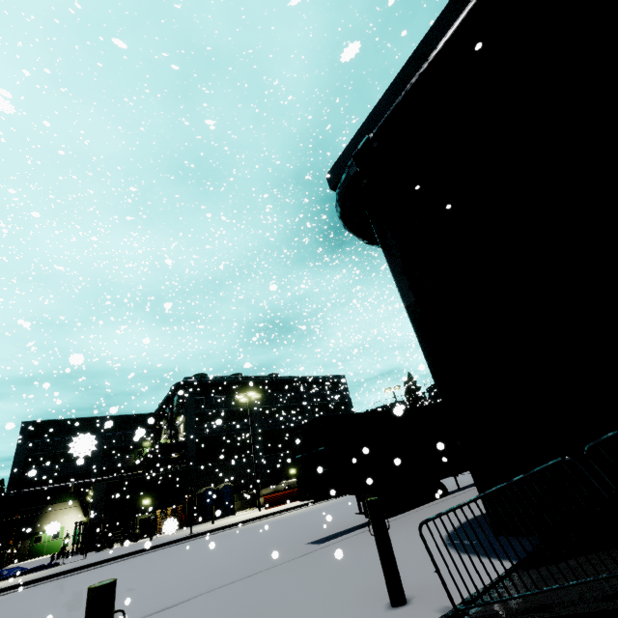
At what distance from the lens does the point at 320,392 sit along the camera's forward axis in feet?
153

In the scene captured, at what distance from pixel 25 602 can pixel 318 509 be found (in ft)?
46.7

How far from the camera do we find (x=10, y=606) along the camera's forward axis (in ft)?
36.4

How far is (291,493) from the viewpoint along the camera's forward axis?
2777cm

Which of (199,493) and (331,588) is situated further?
(199,493)

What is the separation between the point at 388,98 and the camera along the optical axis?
8.62m

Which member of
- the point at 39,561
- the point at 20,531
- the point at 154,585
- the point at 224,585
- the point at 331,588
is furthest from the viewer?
the point at 20,531

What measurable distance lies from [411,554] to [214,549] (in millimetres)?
11285

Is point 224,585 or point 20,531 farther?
point 20,531

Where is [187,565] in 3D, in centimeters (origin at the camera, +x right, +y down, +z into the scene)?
(-442, 935, 1127)

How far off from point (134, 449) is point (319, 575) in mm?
48249

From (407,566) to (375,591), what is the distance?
1037mm

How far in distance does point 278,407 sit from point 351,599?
38.7 metres

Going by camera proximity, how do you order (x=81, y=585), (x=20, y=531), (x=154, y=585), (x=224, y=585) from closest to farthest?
(x=224, y=585), (x=154, y=585), (x=81, y=585), (x=20, y=531)

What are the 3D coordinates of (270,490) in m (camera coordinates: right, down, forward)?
(-4.07, 19.30, 32.94)

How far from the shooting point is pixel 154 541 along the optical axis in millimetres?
20562

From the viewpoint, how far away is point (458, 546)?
564 cm

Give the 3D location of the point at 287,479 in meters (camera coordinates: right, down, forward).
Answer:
(-2.65, 20.75, 37.62)

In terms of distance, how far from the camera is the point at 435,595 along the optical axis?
12.9ft

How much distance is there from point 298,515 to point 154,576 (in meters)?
10.6

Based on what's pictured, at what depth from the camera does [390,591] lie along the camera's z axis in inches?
154

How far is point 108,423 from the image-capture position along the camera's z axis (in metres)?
3.26

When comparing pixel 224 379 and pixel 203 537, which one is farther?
pixel 224 379
